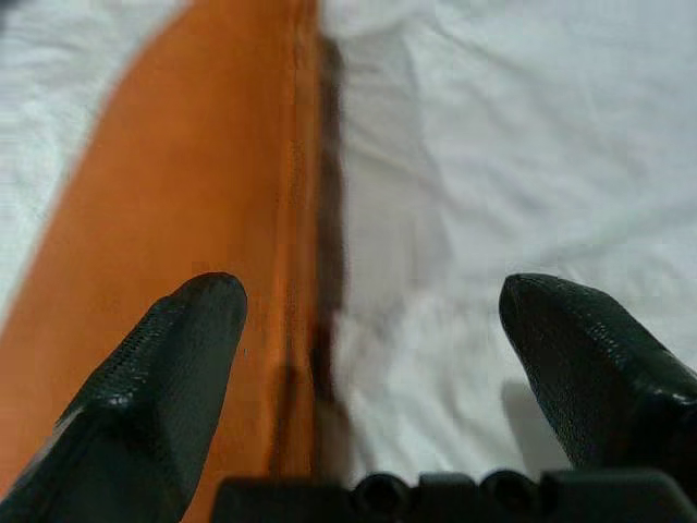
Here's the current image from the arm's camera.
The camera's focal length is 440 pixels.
How far away does the surface at (676, 193) sit from the point where this was shot? Roughly is fine.
Relative to the camera, the surface at (676, 193) sits at a depth of 19cm.
I want to know how far the surface at (295, 441) is from the surface at (378, 325). Roughly is fine.
The direct distance between the surface at (295, 441) and the surface at (378, 325) works out to 7cm.
Along the viewing direction, how far away is the surface at (215, 135)? Roughly is fine.
From the viewpoint of this photo, the surface at (215, 135) is 21cm away.
Depth of the surface at (236, 136) from the viewer? Roughly is fine.
From where the picture was taken, the surface at (236, 136) is about 21cm away.
Am I right that the surface at (286, 390) is closer to the camera than the surface at (378, 325), or not? Yes or no?
Yes.
